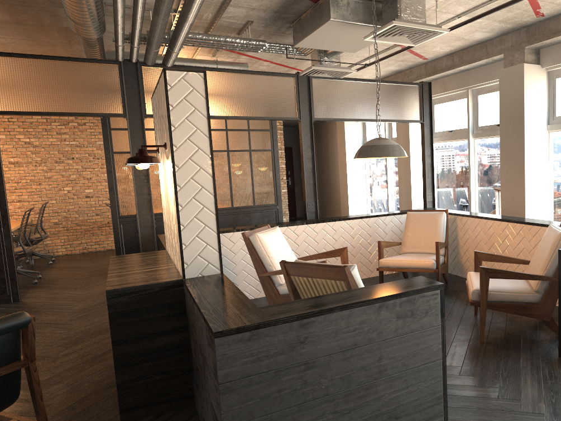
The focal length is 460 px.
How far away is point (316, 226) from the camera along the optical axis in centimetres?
588

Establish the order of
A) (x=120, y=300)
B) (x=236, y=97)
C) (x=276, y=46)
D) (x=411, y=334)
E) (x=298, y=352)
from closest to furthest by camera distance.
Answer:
(x=298, y=352)
(x=411, y=334)
(x=120, y=300)
(x=276, y=46)
(x=236, y=97)

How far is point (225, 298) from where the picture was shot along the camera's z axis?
2.64 m

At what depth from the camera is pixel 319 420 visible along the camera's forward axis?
2.28 m

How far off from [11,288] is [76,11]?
3863 mm

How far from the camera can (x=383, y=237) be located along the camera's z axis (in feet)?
20.2

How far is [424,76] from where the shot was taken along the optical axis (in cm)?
735

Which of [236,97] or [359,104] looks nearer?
[236,97]

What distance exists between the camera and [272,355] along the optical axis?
2.19 m

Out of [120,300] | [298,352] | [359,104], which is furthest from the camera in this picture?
[359,104]

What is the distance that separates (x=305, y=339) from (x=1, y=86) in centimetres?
480

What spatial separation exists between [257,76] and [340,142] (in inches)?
188

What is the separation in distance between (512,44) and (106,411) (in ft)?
18.1

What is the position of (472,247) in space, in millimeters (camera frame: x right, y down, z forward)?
(2298, 461, 5349)

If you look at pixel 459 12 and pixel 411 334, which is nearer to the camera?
pixel 411 334

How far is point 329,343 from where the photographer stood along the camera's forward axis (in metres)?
2.26

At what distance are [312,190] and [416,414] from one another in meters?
4.43

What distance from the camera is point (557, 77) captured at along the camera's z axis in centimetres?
516

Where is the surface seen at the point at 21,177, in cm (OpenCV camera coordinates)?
(-442, -59, 1022)

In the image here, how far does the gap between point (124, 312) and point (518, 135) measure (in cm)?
460

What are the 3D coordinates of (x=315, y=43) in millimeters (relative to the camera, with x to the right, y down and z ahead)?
(382, -1861, 5323)

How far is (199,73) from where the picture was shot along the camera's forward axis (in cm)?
318

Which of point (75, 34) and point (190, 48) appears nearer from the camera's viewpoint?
point (75, 34)
